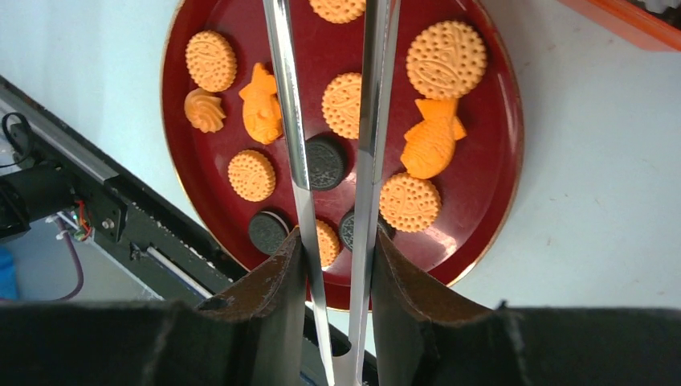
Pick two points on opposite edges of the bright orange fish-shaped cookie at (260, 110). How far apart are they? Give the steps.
Actual size ≈ 6.0 cm
Edge pixels: (253, 68), (266, 144)
Apparent size = √((266 - 253)² + (144 - 68)²) = 77 px
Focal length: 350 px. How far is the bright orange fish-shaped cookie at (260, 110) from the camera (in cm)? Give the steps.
Depth = focal length · actual size / apparent size = 350 · 6.0 / 77 = 27.3 cm
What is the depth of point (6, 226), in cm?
37.9
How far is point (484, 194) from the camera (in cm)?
24.9
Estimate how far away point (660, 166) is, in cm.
20.6
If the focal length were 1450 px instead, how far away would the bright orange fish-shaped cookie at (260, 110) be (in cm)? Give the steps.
Depth = focal length · actual size / apparent size = 1450 · 6.0 / 77 = 113.0 cm
